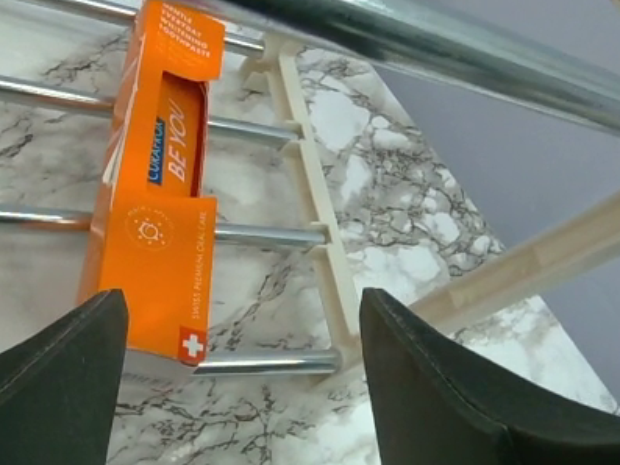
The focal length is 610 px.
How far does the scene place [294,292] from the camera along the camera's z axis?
300 mm

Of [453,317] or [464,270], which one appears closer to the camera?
[453,317]

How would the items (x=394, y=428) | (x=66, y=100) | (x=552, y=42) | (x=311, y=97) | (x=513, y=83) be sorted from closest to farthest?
(x=513, y=83), (x=394, y=428), (x=66, y=100), (x=311, y=97), (x=552, y=42)

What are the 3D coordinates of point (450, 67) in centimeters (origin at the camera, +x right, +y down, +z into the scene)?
(1.8, -2.2, 8.1)

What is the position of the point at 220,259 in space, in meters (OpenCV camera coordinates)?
(-0.042, 0.013, 0.283)

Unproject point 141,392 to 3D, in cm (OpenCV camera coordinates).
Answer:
(-6.5, 6.2, 23.2)

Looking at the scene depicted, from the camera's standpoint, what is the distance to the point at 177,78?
24.4 centimetres

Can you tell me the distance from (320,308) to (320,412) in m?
0.05

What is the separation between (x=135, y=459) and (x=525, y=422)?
0.596 ft

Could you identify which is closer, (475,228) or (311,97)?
(311,97)

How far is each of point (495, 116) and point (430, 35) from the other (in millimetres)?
400

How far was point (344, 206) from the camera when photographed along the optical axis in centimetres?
35.1

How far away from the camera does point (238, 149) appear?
32.3cm

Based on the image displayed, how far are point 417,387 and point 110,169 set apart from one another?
0.14 meters

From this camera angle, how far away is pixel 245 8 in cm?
6.4

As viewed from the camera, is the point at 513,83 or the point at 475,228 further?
the point at 475,228

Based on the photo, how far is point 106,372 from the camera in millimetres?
125

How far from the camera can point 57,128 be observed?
26.3 cm

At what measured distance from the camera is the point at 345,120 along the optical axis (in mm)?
390

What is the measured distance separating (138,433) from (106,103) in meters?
0.13

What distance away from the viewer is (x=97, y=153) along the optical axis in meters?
0.27

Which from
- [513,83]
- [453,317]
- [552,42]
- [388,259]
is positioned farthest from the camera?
[552,42]
